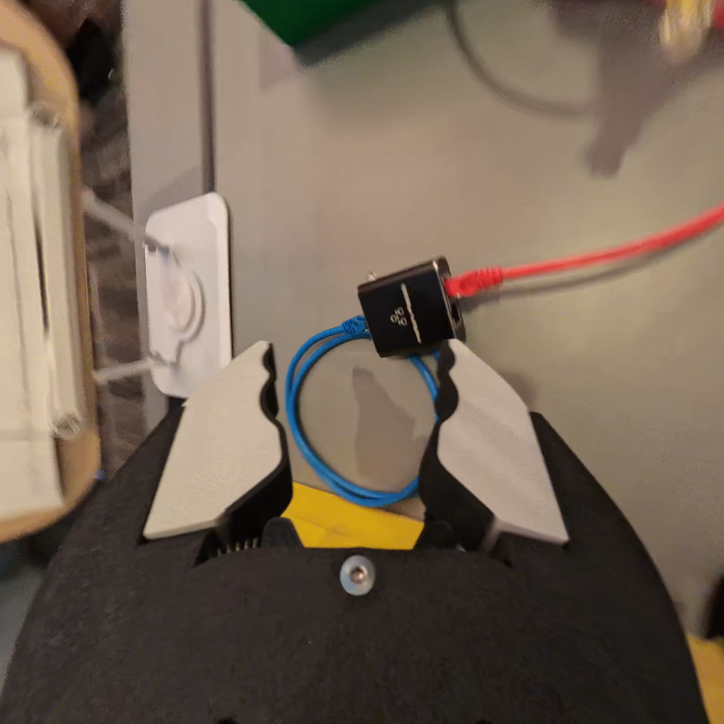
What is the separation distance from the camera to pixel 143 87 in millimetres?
379

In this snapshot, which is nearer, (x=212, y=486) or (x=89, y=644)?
(x=89, y=644)

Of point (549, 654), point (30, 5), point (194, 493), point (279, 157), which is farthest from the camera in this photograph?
point (30, 5)

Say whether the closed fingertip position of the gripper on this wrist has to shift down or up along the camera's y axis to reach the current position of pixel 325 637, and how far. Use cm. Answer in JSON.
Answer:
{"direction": "down", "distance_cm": 4.7}

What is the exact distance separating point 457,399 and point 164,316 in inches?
15.97

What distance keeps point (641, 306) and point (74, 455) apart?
37.4 centimetres

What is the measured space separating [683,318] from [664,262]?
0.030 m

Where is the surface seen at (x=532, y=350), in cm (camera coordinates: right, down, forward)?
(10.5, -0.7, 18.7)

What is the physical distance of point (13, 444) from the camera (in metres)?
0.199

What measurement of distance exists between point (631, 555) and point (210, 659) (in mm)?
72

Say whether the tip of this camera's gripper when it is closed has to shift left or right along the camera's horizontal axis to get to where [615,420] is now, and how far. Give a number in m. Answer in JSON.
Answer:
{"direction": "right", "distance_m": 0.143}

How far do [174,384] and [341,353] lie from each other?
260mm

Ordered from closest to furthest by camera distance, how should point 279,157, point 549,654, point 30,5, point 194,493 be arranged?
1. point 549,654
2. point 194,493
3. point 279,157
4. point 30,5

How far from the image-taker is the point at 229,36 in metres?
0.298

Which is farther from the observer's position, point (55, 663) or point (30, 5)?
point (30, 5)

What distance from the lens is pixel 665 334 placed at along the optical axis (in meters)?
0.156

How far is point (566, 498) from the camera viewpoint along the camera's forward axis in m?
0.065

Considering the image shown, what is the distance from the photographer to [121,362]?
204.9 centimetres

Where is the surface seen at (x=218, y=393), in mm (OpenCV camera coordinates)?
(-44, 10, 93)

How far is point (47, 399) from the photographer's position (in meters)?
0.205

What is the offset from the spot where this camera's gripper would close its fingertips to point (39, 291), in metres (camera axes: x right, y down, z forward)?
(-0.211, -0.038, 0.056)

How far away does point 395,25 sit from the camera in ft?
0.707

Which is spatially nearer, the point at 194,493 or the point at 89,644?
the point at 89,644

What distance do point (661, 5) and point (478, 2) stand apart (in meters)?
0.097

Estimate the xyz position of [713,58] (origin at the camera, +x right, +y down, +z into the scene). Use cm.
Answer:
(16.4, -14.2, 14.2)

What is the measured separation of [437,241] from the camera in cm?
21.1

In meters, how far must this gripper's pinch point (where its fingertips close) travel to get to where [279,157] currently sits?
0.235
